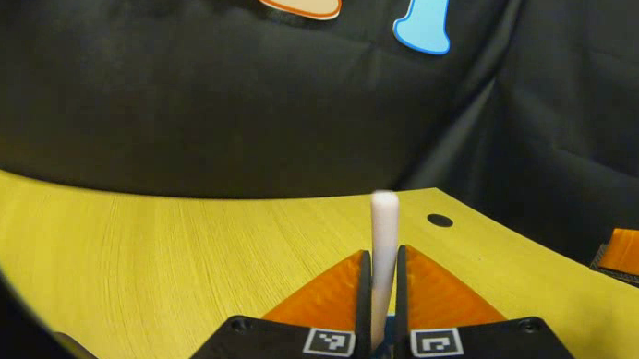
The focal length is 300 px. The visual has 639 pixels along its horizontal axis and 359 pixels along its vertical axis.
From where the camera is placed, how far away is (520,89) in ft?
2.11

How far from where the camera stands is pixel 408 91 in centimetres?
52.6

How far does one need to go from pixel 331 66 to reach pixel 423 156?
375 millimetres

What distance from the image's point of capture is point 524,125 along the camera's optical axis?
65.3cm

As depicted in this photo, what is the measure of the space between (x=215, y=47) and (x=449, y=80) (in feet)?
1.60

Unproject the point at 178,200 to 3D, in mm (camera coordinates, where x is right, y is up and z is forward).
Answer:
(-223, -46, 430)

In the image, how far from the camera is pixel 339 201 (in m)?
0.57

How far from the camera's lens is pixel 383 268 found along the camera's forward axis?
0.427 feet

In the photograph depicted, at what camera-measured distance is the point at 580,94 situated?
504 millimetres

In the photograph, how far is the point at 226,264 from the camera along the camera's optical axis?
331 millimetres

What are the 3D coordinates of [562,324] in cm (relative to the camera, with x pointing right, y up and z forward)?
(27.4, -23.4, 23.5)

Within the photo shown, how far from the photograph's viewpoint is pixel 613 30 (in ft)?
1.22

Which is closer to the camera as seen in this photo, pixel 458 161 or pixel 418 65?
pixel 418 65

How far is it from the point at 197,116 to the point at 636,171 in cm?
93.8

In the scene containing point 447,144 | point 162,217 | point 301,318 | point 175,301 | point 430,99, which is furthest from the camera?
point 447,144

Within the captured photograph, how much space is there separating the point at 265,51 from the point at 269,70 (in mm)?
33

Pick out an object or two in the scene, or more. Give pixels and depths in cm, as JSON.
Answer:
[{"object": "toothbrush", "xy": [383, 250], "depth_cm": 12.9}]

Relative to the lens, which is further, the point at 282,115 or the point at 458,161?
the point at 458,161
